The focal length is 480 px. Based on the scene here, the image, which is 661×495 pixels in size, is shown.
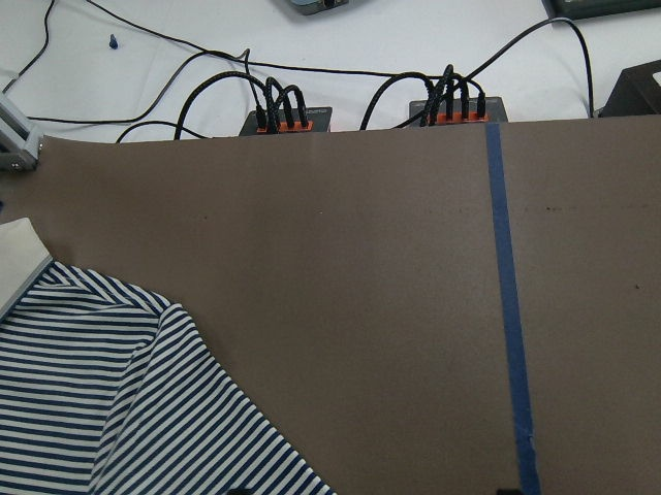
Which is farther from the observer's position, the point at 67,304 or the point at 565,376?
the point at 67,304

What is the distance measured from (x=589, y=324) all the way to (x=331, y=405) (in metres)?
0.162

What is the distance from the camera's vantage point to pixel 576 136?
1.148 ft

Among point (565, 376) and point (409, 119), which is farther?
point (409, 119)

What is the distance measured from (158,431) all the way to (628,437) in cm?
26.5

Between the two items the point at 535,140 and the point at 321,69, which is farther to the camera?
the point at 321,69

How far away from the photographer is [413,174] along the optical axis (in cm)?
35.4

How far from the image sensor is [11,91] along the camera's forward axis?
63.8 centimetres

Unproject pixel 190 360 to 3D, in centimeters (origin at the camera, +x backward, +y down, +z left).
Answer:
(-29.9, 7.2, 8.8)

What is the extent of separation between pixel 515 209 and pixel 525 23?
0.343 m

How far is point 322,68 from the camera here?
0.569 metres

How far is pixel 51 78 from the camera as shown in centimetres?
63.9

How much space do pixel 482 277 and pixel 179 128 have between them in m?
0.301

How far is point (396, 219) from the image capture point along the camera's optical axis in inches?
13.32

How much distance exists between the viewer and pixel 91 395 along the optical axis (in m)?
0.308

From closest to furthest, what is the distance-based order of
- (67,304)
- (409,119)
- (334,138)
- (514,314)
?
1. (514,314)
2. (67,304)
3. (334,138)
4. (409,119)

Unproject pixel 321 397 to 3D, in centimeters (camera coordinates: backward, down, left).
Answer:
(-28.9, 9.2, 0.6)

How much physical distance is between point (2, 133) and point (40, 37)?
418 mm

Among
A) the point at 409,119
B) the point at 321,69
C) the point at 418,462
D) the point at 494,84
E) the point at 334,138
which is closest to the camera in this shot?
the point at 418,462

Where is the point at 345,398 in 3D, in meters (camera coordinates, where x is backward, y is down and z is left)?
(-0.286, 0.092, -0.008)

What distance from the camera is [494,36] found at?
0.553m

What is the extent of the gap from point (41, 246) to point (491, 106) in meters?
0.415

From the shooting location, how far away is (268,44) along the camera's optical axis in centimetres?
60.5
